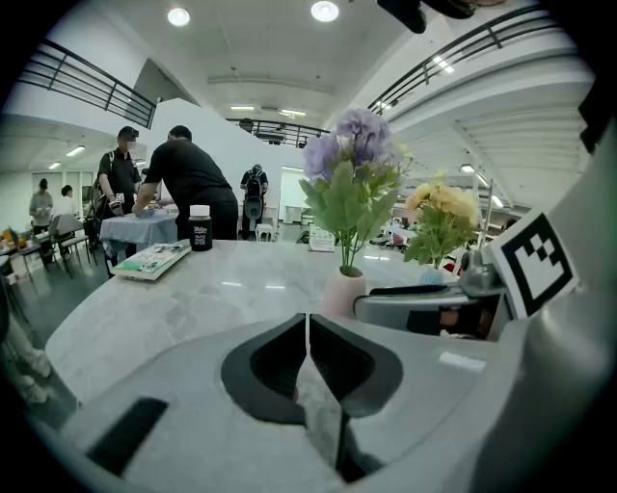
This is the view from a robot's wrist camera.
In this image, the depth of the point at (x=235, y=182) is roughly 302.1 centimetres.
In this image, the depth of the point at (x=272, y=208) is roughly 317.2 centimetres.
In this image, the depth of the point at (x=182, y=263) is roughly 34.5 centimetres.
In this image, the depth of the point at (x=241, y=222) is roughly 293.2 centimetres.
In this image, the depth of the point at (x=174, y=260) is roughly 31.4 centimetres.
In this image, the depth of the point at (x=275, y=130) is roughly 413.0 centimetres.
